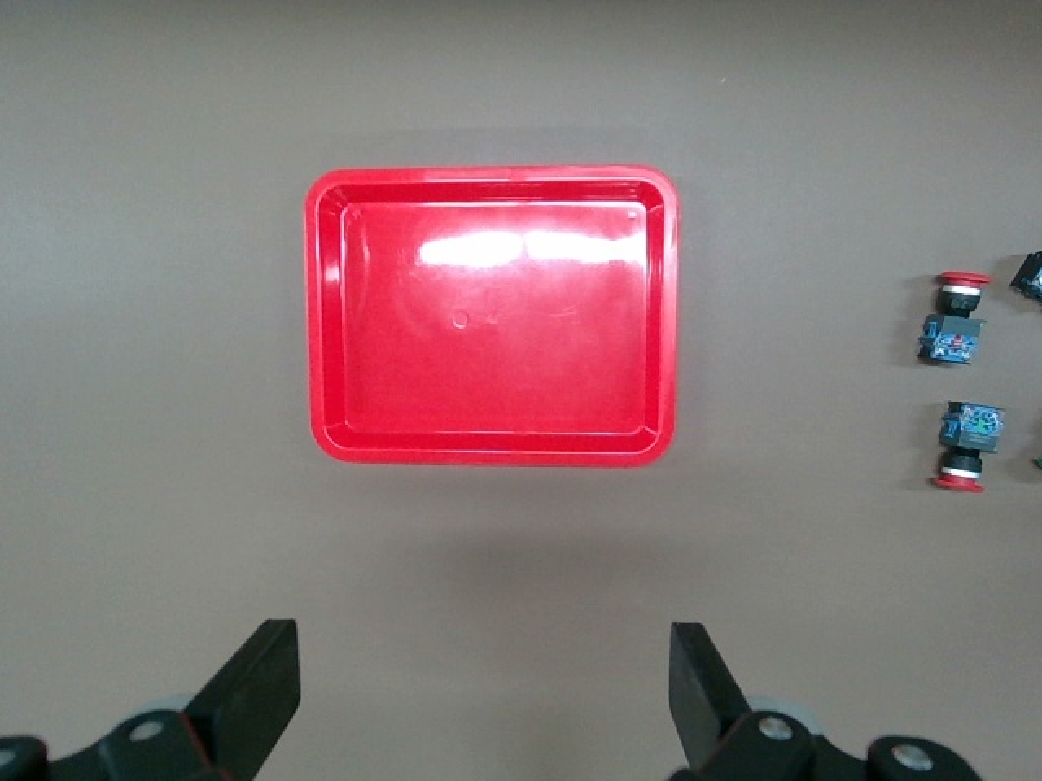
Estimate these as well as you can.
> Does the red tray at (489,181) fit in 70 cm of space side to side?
yes
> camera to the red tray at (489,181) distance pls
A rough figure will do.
55 cm
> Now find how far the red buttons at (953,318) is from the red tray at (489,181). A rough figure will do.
42 cm
